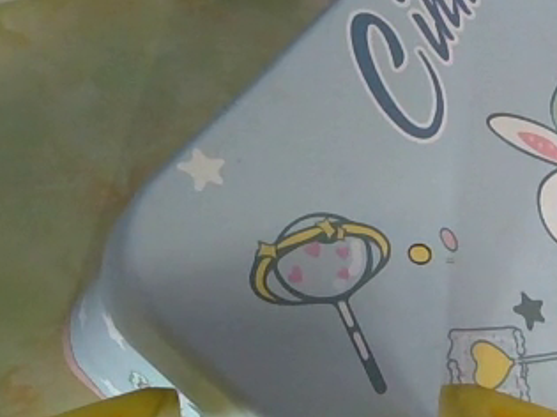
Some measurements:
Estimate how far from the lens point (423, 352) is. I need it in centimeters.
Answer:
Maybe 9.7 centimeters.
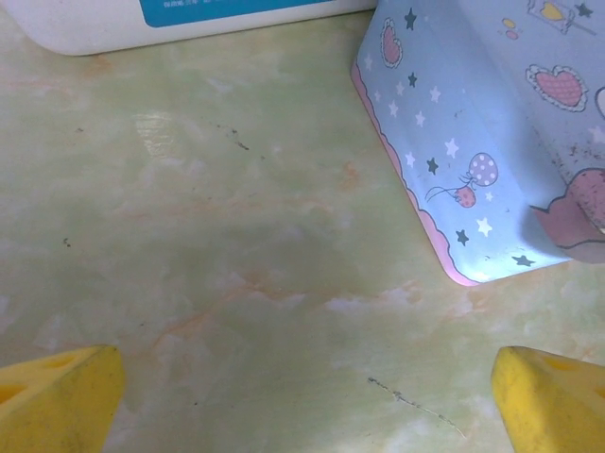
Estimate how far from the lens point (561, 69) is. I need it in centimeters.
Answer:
Maybe 10.6 centimeters.
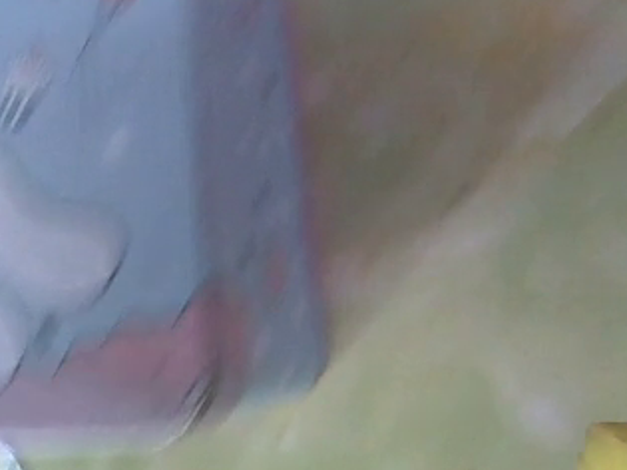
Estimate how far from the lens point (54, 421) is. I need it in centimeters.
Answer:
Maybe 15.3 centimeters.
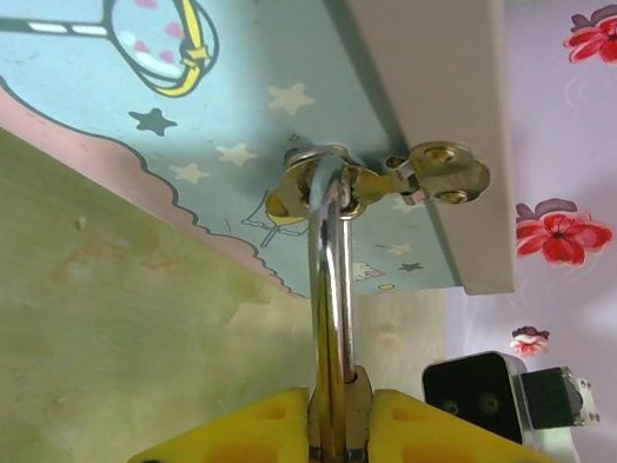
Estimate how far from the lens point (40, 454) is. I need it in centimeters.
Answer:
Maybe 8.8 centimeters.
